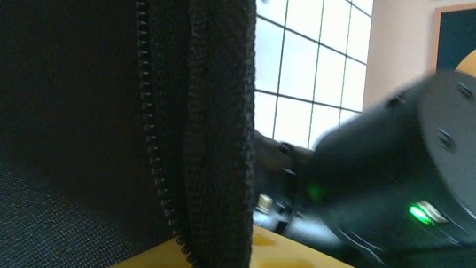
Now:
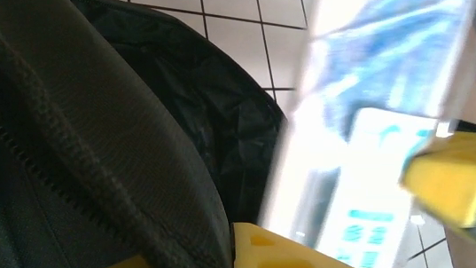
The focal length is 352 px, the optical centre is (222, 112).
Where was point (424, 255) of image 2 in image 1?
out of view
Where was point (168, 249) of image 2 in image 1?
on the gripper
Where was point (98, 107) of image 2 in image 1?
on the gripper
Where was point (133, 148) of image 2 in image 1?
on the gripper
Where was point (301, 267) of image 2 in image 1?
on the gripper
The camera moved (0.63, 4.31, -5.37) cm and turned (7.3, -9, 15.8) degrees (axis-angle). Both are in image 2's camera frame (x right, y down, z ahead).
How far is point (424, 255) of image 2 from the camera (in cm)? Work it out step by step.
Match in image 1: out of view, so can't triangulate
Estimated depth ≈ 62.5 cm
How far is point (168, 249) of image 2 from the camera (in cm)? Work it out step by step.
Match in image 1: it moves with the camera, so can't triangulate
Estimated depth ≈ 5.3 cm
